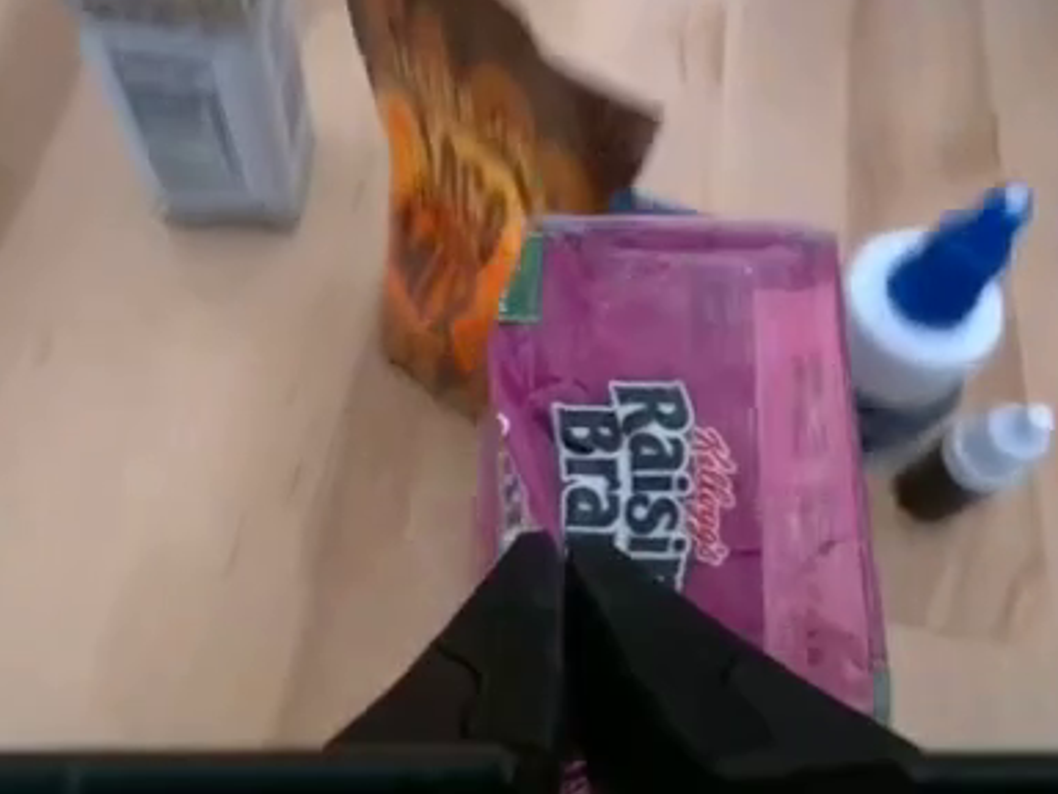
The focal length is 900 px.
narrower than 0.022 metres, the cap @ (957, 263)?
Yes
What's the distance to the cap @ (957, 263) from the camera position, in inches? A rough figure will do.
5
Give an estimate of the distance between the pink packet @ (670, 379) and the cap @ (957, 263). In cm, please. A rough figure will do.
6
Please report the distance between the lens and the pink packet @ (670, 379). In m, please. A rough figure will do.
0.12
